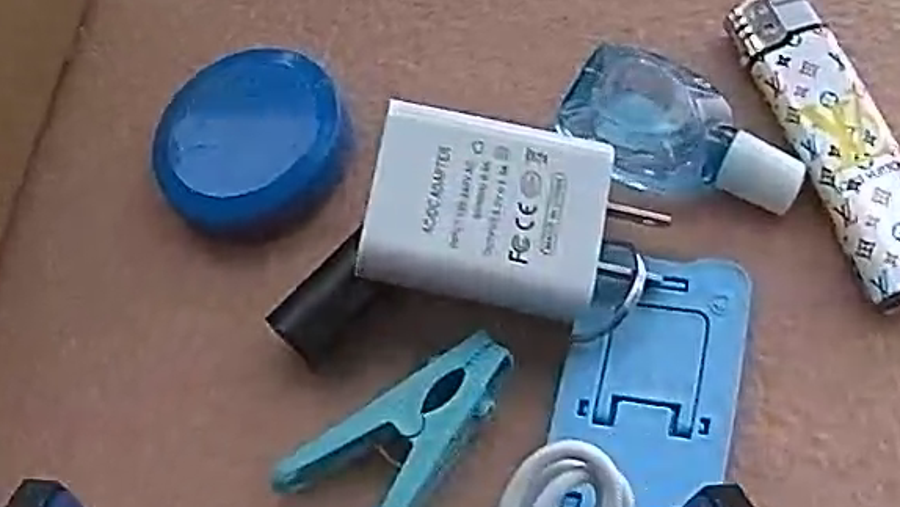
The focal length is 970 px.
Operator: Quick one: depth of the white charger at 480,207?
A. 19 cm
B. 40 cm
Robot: A. 19 cm
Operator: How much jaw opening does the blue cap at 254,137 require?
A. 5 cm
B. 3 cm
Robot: A. 5 cm
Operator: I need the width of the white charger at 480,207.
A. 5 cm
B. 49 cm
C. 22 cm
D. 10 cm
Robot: A. 5 cm
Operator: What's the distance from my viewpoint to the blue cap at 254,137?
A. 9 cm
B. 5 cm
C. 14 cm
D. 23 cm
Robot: D. 23 cm
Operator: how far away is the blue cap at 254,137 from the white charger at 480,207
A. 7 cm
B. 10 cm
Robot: A. 7 cm
